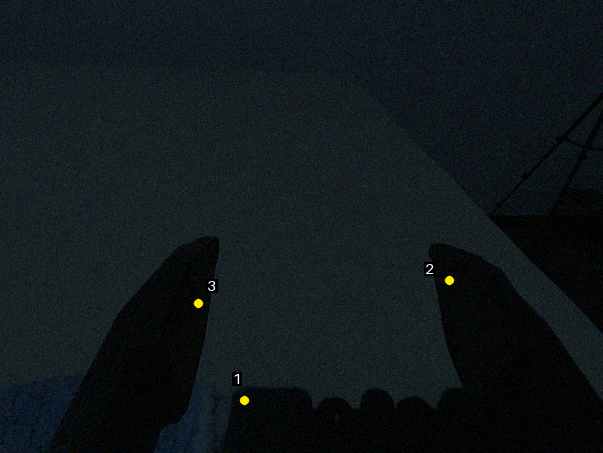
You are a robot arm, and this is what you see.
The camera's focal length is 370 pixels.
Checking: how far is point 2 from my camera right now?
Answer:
0.109 m.
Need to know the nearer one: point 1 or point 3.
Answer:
Point 1.
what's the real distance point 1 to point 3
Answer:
0.041 m.
